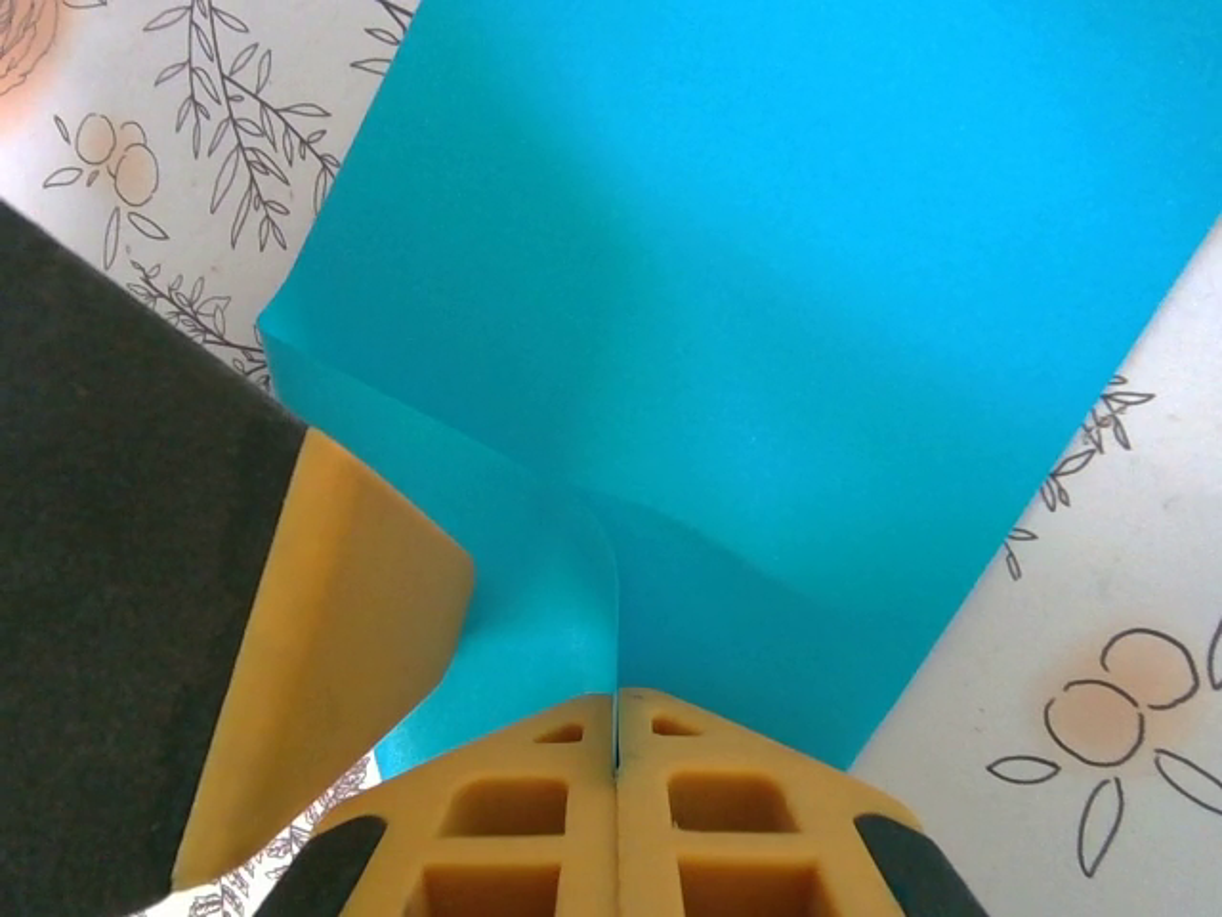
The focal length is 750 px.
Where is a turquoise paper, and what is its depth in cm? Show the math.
Position in the image: (766, 287)
Edges: (277, 385), (1100, 385)
Apparent size = 1100 - 277 = 823 px
Physical size ~ 10.5 cm
Depth = focal length * physical size / apparent size = 750 * 10.5 / 823 = 9.6 cm
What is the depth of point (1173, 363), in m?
0.08
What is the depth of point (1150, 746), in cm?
7.9
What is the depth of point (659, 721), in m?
0.08
